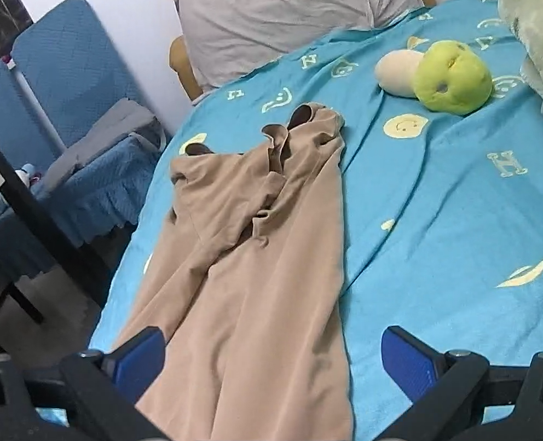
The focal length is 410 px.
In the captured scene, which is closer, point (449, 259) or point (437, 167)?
point (449, 259)

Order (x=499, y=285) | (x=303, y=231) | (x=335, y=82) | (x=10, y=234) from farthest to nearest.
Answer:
(x=10, y=234), (x=335, y=82), (x=303, y=231), (x=499, y=285)

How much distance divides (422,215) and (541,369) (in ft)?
1.097

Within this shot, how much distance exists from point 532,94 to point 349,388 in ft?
1.570

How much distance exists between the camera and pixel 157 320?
42.6 cm

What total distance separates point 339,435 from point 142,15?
4.511 feet

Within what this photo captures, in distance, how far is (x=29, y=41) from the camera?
47.17 inches

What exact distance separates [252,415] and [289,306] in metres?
0.103

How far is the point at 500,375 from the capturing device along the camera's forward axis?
8.3 centimetres

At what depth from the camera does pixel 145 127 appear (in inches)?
45.08

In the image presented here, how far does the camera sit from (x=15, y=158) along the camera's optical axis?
1.383m

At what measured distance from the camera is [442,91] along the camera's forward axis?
1.721 ft

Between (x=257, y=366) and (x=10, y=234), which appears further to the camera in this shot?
(x=10, y=234)

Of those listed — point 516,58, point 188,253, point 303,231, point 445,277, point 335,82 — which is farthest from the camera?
point 335,82

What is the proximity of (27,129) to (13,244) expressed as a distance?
0.477m

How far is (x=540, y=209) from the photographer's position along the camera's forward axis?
0.352m

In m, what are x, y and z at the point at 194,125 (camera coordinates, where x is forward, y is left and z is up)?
(0.922, 0.179, 0.221)

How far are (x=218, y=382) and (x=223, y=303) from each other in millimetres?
103

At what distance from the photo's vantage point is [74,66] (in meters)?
1.269

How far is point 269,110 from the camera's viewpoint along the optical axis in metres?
0.788

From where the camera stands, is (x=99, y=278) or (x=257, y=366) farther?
(x=99, y=278)

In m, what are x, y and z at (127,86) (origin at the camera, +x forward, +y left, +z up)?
(1.345, 0.514, 0.481)

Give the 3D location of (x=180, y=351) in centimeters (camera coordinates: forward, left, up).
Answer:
(37.7, 8.9, -12.7)
